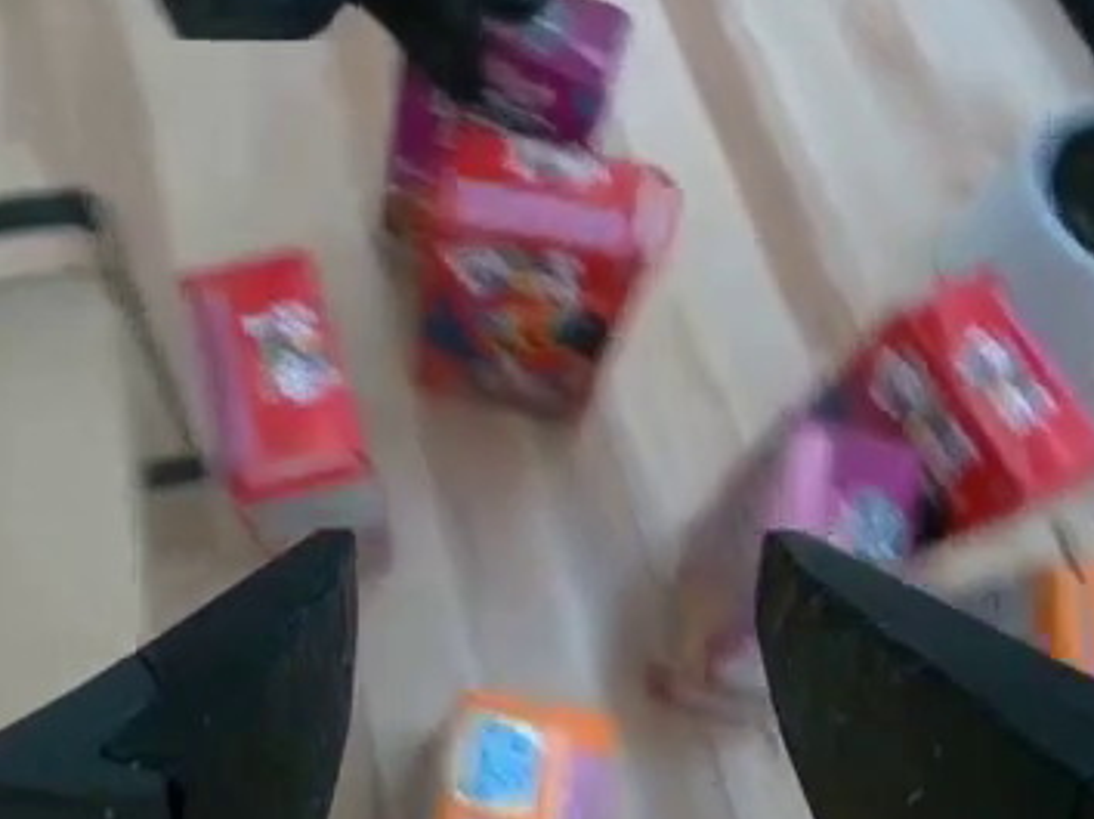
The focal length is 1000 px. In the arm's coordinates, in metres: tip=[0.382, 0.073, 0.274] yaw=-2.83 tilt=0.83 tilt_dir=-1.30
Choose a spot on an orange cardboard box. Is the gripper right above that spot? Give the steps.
Orange cardboard box: pixel (489, 817)
Where the gripper would land: (488, 762)
Gap right in the image ≈ 0.000 m
Gap up in the image ≈ -0.013 m
Image right, in the arm's axes = (cos(yaw), sin(yaw)) = (cos(-2.83), sin(-2.83)) = (-0.952, -0.307)
Image up, in the arm's axes = (-sin(yaw), cos(yaw)) = (0.307, -0.952)
Move = gap right * image right + gap up * image up = 0.000 * (-0.952, -0.307) + (-0.013) * (0.307, -0.952) = (-0.004, 0.012) m
Target = tip + move = (0.382, 0.073) + (-0.004, 0.012) = (0.378, 0.085) m
Length of the move = sqrt((-0.004)^2 + 0.012^2) = 0.013 m
Lined up (within 0.02 m)? 0.013 < 0.02, so yes
